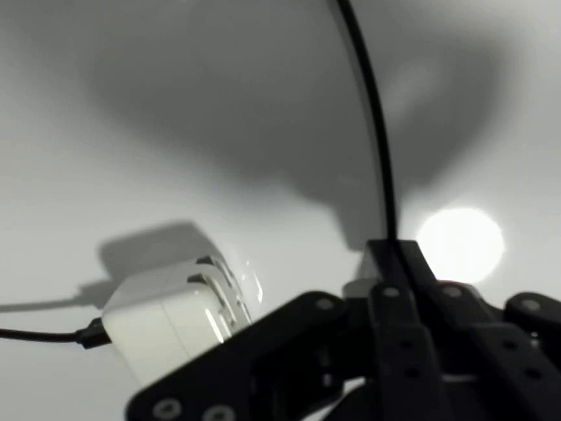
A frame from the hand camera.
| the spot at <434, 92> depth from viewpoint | 164 millimetres |
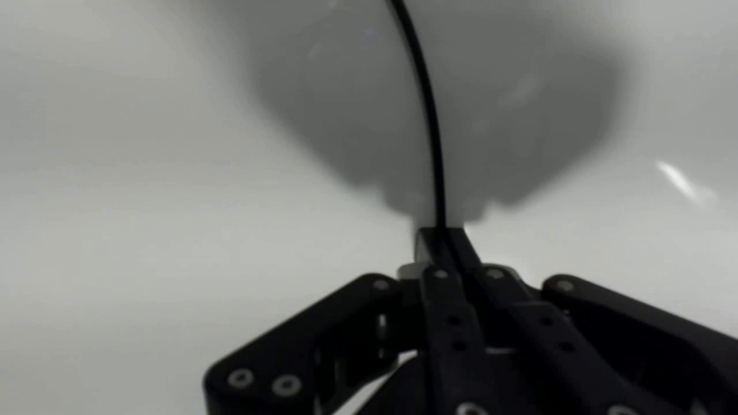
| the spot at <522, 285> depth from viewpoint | 123 millimetres |
